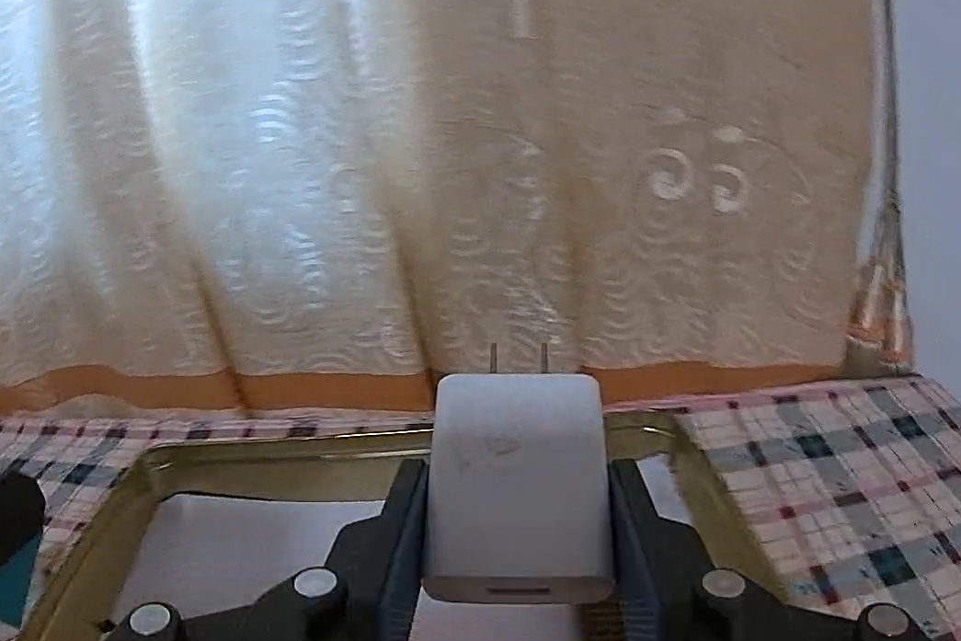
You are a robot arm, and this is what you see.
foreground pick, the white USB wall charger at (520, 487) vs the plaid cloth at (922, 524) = white USB wall charger
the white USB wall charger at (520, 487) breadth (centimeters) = 3.6
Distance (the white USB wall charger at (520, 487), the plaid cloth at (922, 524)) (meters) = 0.265
